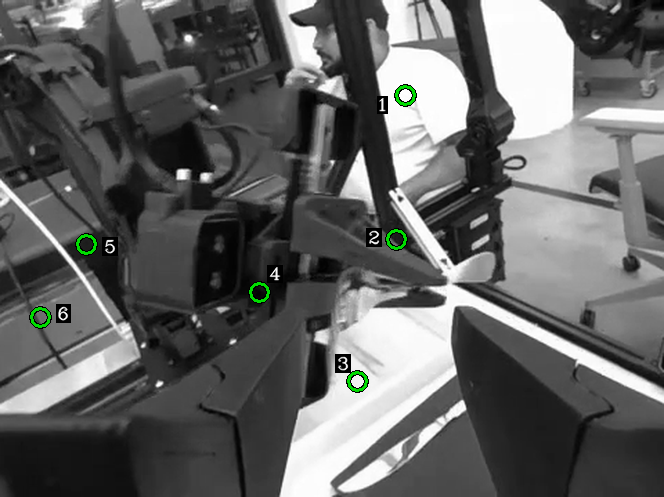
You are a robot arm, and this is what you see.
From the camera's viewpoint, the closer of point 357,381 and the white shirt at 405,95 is point 357,381.
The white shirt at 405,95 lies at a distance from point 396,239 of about 0.59 meters.
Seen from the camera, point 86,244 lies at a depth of 0.81 meters.
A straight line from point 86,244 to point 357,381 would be 0.57 meters long.
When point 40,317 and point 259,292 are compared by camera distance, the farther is point 40,317.
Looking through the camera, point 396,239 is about 0.73 meters away.
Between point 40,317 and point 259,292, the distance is 2.90 meters.
